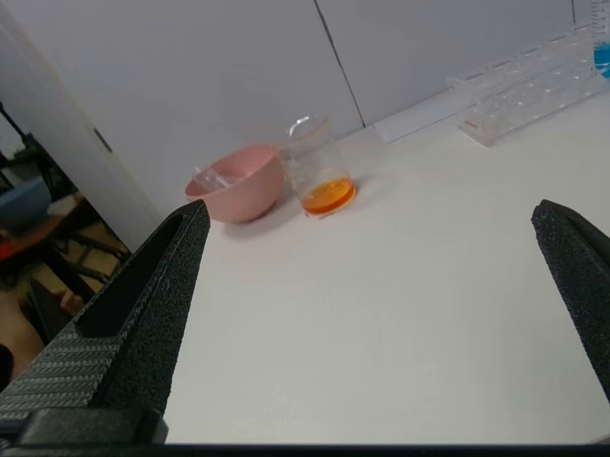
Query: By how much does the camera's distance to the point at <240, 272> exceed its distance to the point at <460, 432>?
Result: 10.2 inches.
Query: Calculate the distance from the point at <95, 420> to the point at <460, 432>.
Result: 9.2 inches.
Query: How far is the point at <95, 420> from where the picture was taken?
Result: 2.5 inches.
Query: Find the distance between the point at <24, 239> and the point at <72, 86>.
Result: 31.9 inches.
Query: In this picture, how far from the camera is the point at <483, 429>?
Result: 9.1 inches.
